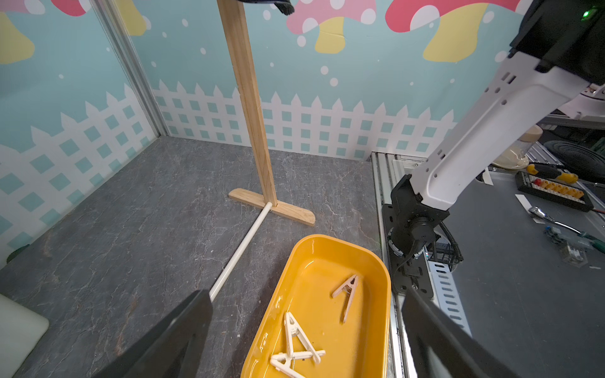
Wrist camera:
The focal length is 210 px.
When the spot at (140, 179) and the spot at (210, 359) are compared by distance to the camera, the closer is the spot at (210, 359).
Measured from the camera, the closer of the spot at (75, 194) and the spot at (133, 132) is the spot at (75, 194).
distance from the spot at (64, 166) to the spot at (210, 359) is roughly 54.5 cm
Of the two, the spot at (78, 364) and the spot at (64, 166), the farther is the spot at (64, 166).
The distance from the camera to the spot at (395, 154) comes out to 66.5 cm.
